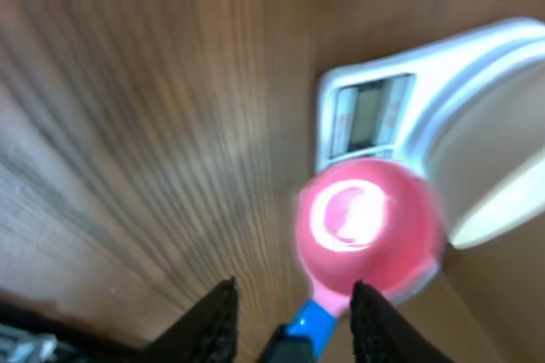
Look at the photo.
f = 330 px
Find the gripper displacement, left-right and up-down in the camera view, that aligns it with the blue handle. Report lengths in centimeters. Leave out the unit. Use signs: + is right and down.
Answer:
[0.7, 6.2]
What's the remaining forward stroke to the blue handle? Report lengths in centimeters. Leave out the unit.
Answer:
4.3
